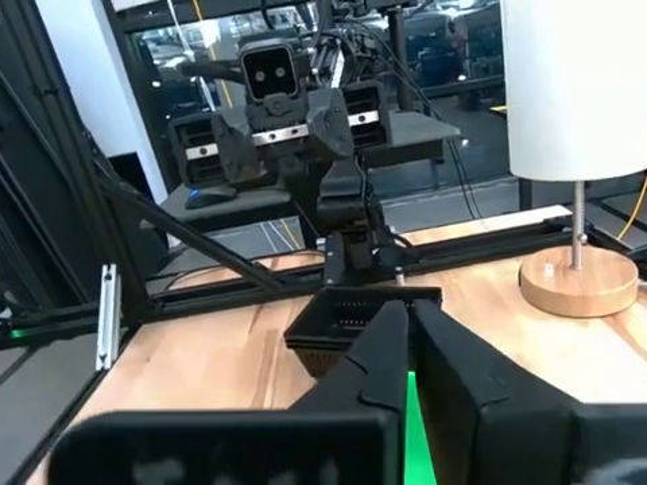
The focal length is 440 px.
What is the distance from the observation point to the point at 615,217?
261.0cm

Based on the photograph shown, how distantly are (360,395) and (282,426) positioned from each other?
0.093 feet

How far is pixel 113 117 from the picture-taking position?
3282 millimetres

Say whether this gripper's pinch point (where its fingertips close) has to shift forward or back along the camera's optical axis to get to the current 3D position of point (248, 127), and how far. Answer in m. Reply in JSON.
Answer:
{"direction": "forward", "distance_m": 0.252}

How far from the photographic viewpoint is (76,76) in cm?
310.9

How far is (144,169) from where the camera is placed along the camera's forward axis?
3.467 m

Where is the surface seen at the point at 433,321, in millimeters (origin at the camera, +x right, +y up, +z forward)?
(23, -16, 89)

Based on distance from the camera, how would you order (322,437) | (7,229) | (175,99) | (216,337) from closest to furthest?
1. (322,437)
2. (216,337)
3. (7,229)
4. (175,99)

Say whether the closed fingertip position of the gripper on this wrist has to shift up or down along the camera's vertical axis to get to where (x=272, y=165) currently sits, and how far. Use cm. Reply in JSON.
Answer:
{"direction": "up", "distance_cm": 8.2}

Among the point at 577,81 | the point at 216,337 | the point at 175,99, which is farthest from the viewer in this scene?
the point at 175,99

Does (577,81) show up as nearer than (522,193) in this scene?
Yes

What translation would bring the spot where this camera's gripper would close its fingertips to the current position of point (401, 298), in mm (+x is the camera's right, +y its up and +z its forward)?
(71, -49, 410)

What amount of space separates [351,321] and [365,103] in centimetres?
27.6

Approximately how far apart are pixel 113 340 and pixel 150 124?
10.978ft

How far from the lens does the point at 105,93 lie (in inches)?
127.31

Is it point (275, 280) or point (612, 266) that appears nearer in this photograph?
point (612, 266)

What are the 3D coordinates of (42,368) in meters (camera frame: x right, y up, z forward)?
(-0.401, -0.181, 0.671)

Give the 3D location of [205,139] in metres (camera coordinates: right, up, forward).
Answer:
(-0.096, 0.085, 0.372)

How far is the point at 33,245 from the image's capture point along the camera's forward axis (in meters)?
2.380

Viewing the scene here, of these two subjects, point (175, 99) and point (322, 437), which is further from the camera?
point (175, 99)

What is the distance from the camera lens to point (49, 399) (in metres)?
0.587

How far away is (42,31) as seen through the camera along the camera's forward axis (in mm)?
581

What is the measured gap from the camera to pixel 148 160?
11.508ft

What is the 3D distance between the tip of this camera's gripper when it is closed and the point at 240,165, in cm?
28.3

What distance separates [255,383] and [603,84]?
1.599 feet

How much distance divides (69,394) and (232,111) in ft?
1.481

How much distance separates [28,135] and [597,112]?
9.235ft
